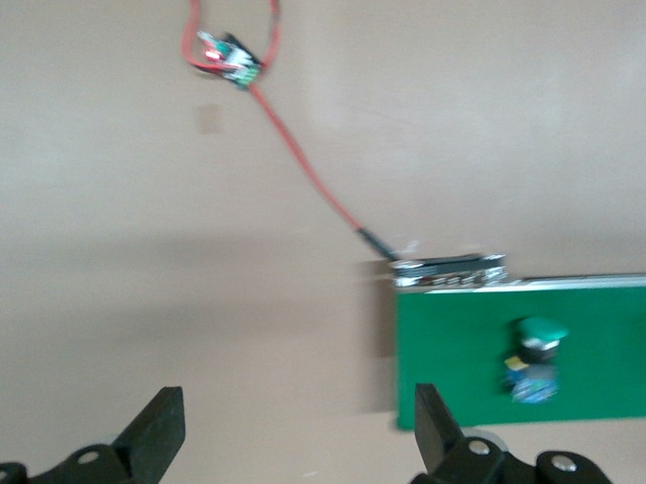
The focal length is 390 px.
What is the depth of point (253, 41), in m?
0.401
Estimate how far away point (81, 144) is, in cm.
41.0
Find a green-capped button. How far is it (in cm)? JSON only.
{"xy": [541, 328], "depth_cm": 39.0}
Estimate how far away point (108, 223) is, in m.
0.425
